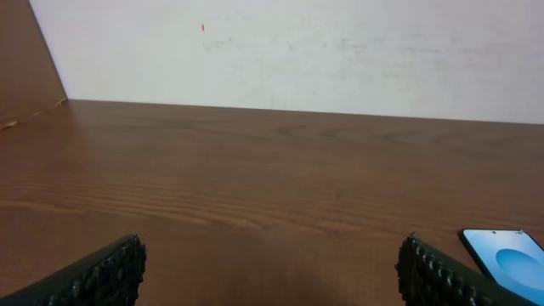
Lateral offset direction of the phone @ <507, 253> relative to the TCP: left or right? right
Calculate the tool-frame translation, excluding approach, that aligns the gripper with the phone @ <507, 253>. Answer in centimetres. right by 24.6cm, down by 15.0cm
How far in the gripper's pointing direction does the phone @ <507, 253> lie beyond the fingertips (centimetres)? 14.2cm
